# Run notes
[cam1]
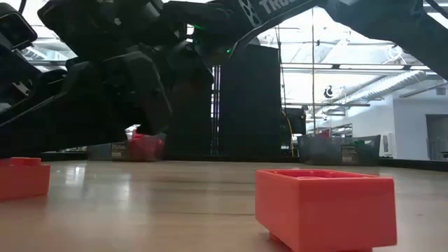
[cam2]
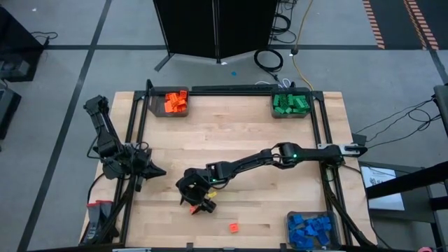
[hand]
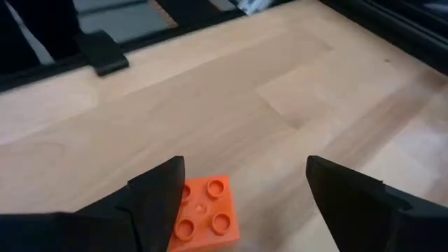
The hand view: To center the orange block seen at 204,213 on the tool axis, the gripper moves 20 mm left and 16 mm down.
